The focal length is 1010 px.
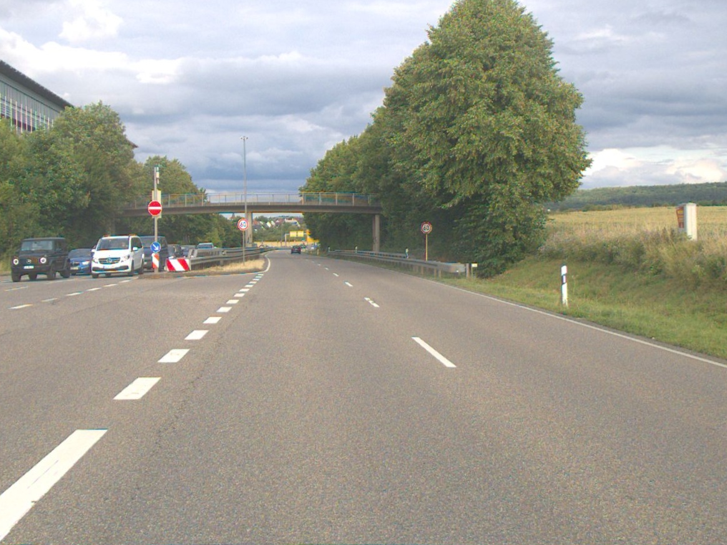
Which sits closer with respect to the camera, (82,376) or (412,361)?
(82,376)

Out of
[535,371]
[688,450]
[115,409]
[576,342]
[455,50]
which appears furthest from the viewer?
[455,50]

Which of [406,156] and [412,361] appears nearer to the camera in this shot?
[412,361]

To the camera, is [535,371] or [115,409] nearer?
[115,409]

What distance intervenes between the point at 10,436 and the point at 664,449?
5095mm

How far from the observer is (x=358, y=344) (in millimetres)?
15498

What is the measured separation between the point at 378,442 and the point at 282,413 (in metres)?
1.53

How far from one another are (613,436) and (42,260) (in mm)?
41708

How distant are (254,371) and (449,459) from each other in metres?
5.03

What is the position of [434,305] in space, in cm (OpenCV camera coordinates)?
(177, 78, 2542)

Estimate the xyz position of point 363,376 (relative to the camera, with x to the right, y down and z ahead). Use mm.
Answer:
(-6, 1146, 11649)

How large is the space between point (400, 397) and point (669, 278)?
20610 millimetres

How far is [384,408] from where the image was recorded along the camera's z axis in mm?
9501

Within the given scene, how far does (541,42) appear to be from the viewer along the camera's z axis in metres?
51.4

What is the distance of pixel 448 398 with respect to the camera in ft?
33.1

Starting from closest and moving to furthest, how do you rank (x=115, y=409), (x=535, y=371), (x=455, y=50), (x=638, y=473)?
(x=638, y=473) < (x=115, y=409) < (x=535, y=371) < (x=455, y=50)

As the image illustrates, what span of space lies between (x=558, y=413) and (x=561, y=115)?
41035 mm

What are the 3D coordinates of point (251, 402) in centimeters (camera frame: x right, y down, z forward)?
(-109, 121, 980)

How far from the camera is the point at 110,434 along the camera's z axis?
26.2ft

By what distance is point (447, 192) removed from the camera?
48563mm

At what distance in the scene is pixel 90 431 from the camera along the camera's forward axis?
8090 millimetres

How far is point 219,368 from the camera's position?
12.2m

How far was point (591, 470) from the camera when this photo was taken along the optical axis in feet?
22.9
